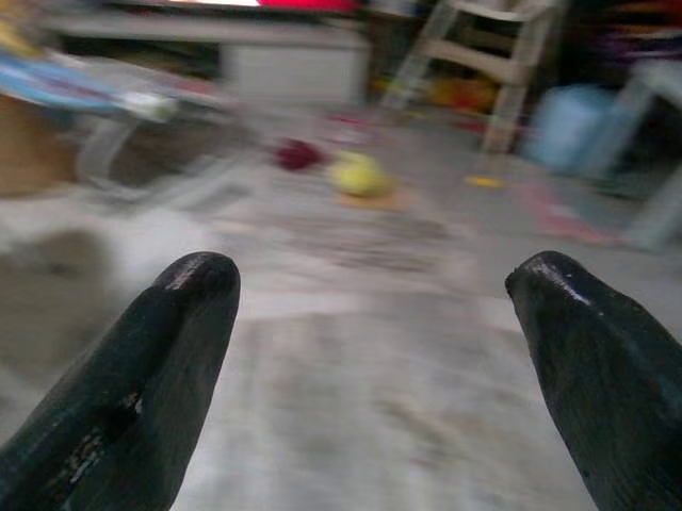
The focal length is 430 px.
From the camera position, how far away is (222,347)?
97 millimetres

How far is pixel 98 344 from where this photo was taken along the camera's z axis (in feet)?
0.206

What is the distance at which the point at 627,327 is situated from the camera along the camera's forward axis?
6.8cm

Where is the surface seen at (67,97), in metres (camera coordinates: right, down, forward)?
(-0.695, -0.387, 1.083)

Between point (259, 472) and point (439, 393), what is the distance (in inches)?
16.05

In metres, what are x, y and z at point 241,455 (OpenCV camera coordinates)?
(-0.192, 0.393, 0.819)

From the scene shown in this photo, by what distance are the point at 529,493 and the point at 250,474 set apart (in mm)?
534

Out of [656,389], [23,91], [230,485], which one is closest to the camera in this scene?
[656,389]

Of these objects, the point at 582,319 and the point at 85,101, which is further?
the point at 85,101

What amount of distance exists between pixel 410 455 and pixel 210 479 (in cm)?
38.5

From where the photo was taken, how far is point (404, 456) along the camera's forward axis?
2.788 feet

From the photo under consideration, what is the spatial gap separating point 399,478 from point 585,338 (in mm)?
865

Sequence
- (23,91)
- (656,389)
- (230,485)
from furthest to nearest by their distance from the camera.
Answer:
(23,91), (230,485), (656,389)

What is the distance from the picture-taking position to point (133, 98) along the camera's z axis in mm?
1177

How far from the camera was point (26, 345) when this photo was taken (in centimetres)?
90.4

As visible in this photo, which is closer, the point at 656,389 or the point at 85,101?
the point at 656,389

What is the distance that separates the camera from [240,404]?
0.879 metres

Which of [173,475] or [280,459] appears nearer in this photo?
[173,475]

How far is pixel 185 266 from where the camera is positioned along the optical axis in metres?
0.087

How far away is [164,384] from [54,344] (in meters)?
1.049

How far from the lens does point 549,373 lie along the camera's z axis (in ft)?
0.284

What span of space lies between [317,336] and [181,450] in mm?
951

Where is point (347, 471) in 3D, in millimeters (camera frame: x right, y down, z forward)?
(12, 426, 822)
